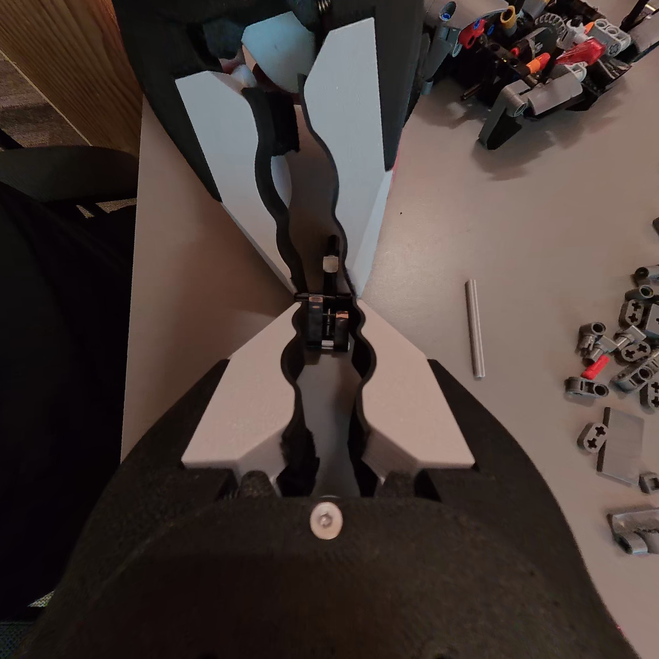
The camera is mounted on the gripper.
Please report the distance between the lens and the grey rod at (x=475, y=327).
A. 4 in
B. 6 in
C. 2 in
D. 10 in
B. 6 in

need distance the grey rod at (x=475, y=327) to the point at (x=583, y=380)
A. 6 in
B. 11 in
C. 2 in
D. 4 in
C. 2 in

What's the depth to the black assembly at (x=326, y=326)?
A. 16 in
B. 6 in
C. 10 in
B. 6 in

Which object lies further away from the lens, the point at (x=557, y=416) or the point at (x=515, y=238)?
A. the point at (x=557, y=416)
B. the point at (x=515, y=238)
B. the point at (x=515, y=238)

